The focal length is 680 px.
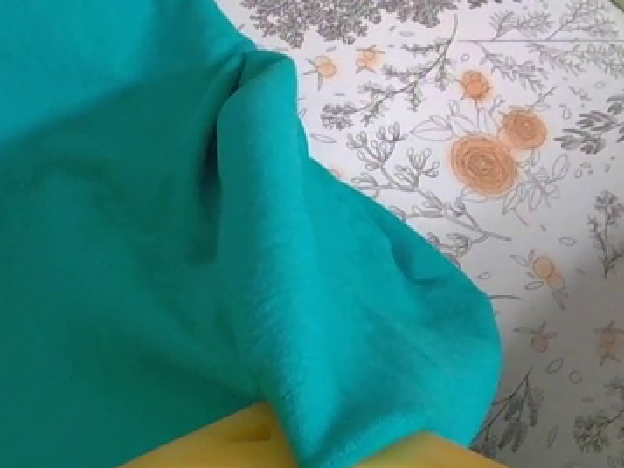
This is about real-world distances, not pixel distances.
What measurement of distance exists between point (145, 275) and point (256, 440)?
0.702ft

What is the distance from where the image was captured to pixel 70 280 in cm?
28.4

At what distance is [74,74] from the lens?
0.33 meters

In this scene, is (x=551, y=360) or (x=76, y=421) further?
(x=551, y=360)

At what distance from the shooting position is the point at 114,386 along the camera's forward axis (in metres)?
0.27

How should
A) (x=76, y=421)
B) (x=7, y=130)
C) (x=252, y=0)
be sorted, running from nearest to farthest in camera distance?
(x=76, y=421) < (x=7, y=130) < (x=252, y=0)

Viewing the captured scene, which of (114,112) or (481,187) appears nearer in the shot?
(114,112)

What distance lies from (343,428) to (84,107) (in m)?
0.28

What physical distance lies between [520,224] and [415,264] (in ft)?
0.32

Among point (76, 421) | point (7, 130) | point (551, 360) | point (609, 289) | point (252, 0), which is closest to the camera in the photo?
point (76, 421)

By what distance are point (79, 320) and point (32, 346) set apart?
2.1 centimetres

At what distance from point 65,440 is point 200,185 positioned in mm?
115

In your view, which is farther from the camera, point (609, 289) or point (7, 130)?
point (609, 289)

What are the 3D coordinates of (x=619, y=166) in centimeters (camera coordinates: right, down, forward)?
(18.3, -4.0, 40.6)

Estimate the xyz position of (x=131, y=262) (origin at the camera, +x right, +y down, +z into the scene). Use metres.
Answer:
(-0.076, 0.012, 0.289)

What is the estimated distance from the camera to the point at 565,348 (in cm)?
34.6

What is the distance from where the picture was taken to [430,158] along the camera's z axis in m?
0.38

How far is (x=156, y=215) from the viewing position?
0.978 feet

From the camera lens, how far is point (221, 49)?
0.34 metres

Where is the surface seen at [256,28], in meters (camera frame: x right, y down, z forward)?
(-0.033, -0.120, 0.388)

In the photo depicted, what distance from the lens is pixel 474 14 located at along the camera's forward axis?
43.4 centimetres

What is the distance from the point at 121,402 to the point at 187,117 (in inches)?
5.12

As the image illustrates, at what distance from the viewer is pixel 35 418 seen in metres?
0.26
